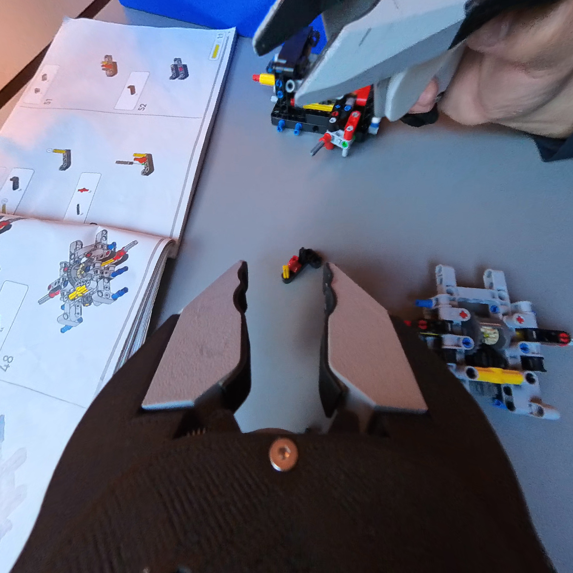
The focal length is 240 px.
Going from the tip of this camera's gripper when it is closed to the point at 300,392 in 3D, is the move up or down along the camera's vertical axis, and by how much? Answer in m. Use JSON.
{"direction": "down", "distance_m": 0.083}

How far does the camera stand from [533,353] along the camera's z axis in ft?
0.445

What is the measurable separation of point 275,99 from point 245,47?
0.095 m

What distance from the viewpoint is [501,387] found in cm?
14.3

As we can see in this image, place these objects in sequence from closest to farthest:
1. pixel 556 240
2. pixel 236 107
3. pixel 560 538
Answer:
1. pixel 560 538
2. pixel 556 240
3. pixel 236 107

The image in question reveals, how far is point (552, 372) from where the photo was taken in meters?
0.154

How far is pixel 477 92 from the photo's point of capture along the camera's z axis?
0.157 metres

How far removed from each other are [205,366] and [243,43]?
348 millimetres

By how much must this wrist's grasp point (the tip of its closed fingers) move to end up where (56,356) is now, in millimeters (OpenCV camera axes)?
(-146, 60, 1)

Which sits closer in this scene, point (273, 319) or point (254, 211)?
point (273, 319)

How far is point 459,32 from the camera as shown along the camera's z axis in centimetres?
9.3

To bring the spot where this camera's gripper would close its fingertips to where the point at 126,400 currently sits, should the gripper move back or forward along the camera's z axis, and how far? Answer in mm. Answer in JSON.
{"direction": "back", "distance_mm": 89}

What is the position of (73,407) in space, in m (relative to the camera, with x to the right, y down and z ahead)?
(-0.129, 0.073, 0.145)

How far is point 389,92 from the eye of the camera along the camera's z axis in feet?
0.397

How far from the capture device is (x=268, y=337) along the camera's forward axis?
165 millimetres

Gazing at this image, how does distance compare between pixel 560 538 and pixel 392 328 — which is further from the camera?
pixel 560 538

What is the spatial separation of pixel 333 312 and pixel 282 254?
0.326 feet

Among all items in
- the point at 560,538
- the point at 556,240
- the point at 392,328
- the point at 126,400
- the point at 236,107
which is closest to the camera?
the point at 126,400

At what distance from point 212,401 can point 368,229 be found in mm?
168

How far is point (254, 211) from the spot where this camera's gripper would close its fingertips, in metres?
0.069

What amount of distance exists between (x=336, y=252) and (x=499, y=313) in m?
0.109

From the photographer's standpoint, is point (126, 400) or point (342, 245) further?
point (342, 245)

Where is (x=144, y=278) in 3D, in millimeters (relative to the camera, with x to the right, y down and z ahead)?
(-97, -5, 164)

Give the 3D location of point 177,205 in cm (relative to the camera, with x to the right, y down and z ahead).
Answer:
(-8.9, -6.6, 19.5)

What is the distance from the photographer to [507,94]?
14.6 cm

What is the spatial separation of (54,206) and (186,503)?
25.3 centimetres

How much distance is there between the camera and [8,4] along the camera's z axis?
29.5cm
